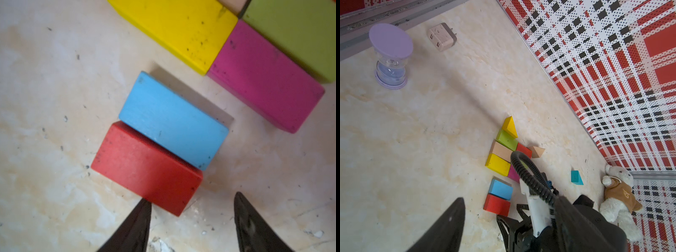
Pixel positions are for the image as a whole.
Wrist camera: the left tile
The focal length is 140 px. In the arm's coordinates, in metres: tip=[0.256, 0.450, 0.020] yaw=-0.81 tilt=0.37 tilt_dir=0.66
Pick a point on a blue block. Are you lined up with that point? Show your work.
Blue block: pixel (172, 119)
Spot straight below the gripper: (189, 198)
Offset right in the picture ~ -0.011 m
Offset up in the picture ~ 0.054 m
Picture right, in the arm's axes = (cos(yaw), sin(yaw)) = (cos(-0.81), sin(-0.81)) = (0.689, -0.724)
Picture up, in the arm's axes = (-sin(yaw), cos(yaw)) = (0.724, 0.689)
Move = offset right * picture right + offset up * picture up = -0.011 * (0.689, -0.724) + 0.054 * (0.724, 0.689) = (0.032, 0.045) m
Target = tip + move = (0.256, 0.450) + (0.032, 0.045) = (0.288, 0.495) m
Distance to move = sqrt(0.032**2 + 0.045**2) = 0.055 m
Lined up (within 0.02 m)? 0.055 >= 0.02, so no
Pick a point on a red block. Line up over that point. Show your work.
Red block: pixel (146, 165)
Spot straight below the gripper: (189, 198)
Offset right in the picture ~ -0.025 m
Offset up in the picture ~ 0.030 m
Picture right, in the arm's axes = (cos(yaw), sin(yaw)) = (cos(-0.81), sin(-0.81)) = (0.689, -0.724)
Picture up, in the arm's axes = (-sin(yaw), cos(yaw)) = (0.724, 0.689)
Move = offset right * picture right + offset up * picture up = -0.025 * (0.689, -0.724) + 0.030 * (0.724, 0.689) = (0.004, 0.039) m
Target = tip + move = (0.256, 0.450) + (0.004, 0.039) = (0.260, 0.489) m
Distance to move = sqrt(0.004**2 + 0.039**2) = 0.039 m
Lined up already (within 0.02 m)? 0.039 >= 0.02, so no
